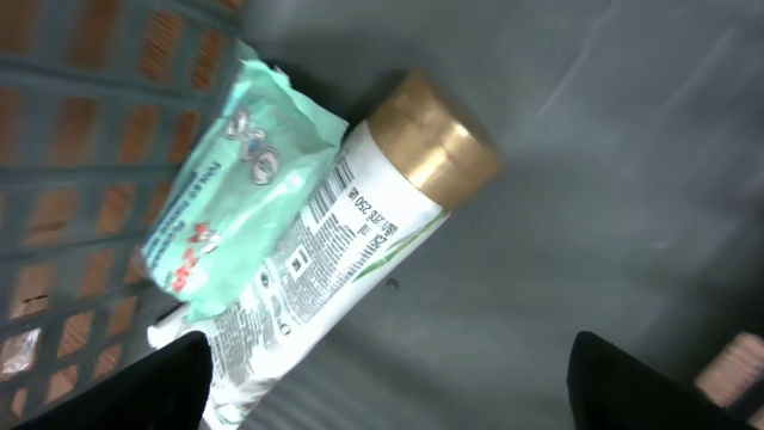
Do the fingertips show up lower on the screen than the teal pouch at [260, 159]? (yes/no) Yes.
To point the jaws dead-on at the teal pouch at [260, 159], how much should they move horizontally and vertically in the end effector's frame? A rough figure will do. 46 millimetres to the left and 26 millimetres up.
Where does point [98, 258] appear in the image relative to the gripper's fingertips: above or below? Above.
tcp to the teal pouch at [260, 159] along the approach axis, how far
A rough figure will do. Approximately 72 millimetres.
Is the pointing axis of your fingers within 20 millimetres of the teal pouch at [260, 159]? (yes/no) No.
